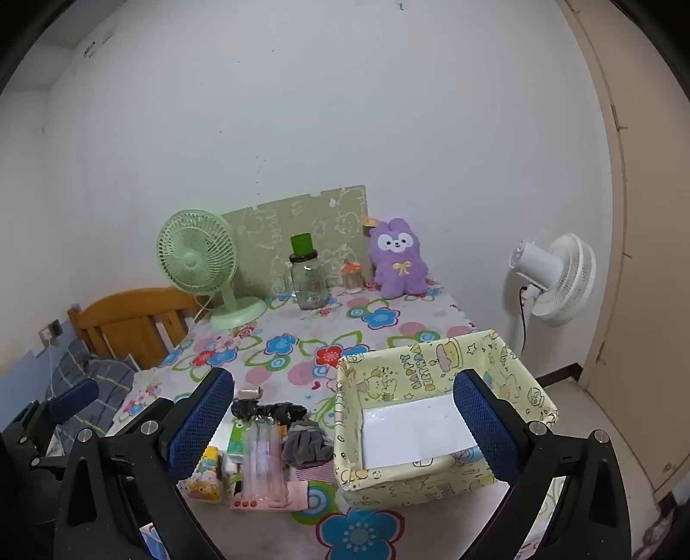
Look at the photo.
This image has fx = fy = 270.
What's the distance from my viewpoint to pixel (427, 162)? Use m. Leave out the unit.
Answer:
0.660
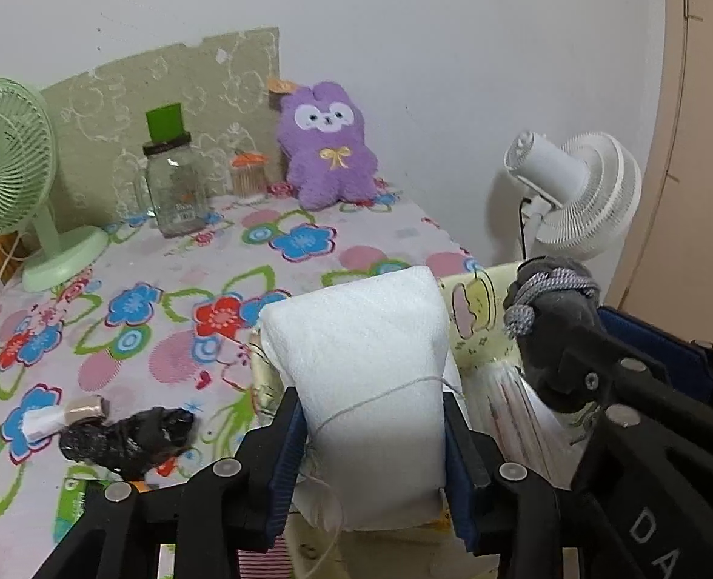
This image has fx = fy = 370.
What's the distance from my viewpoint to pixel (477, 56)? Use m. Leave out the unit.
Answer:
0.606
